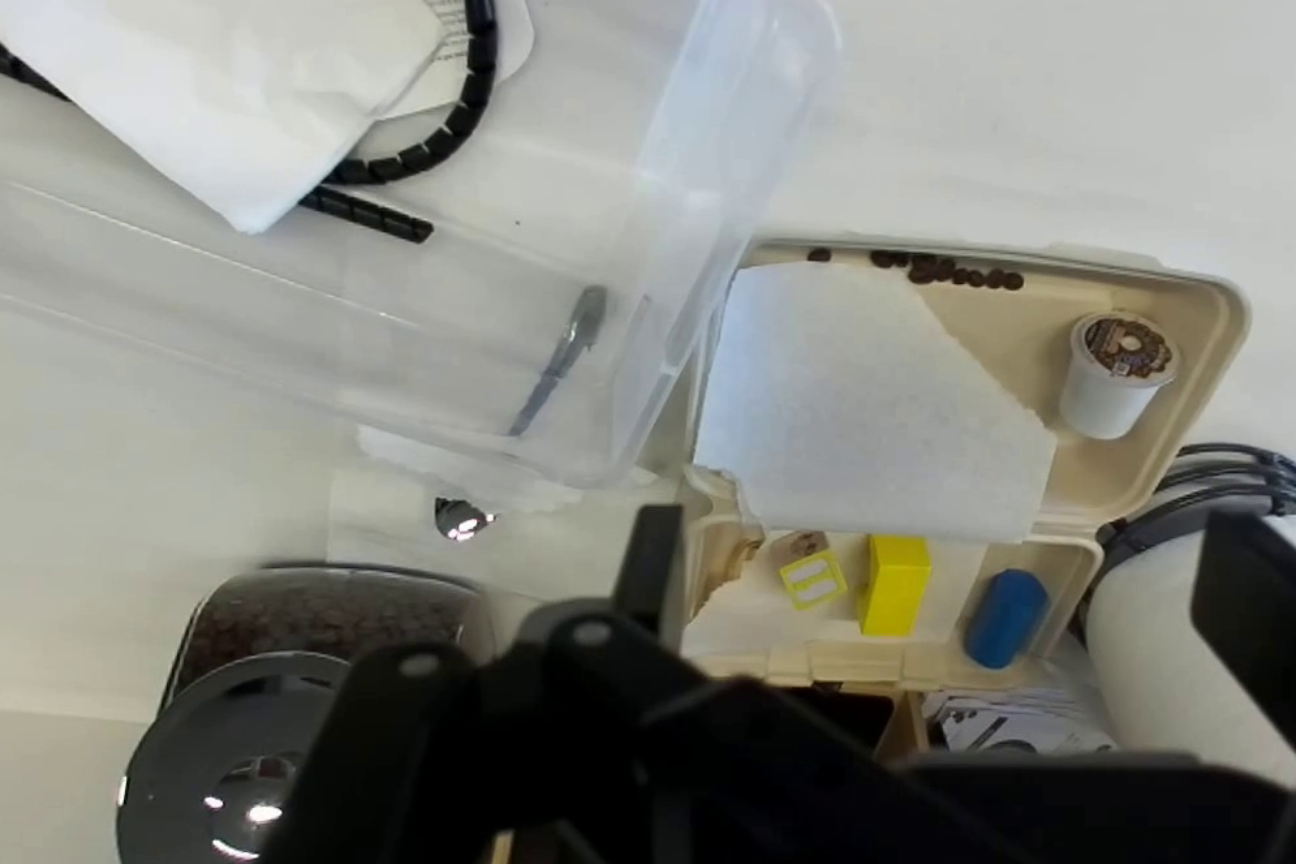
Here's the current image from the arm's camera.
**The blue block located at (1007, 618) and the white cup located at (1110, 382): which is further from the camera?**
It would be the blue block.

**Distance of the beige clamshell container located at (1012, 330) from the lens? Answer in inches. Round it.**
The beige clamshell container located at (1012, 330) sits about 18 in away.

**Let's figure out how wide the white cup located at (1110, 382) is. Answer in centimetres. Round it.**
Roughly 4 cm.

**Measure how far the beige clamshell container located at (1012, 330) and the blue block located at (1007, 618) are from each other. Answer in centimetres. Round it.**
approx 18 cm

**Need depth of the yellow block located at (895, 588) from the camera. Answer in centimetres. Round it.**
That's 52 cm.

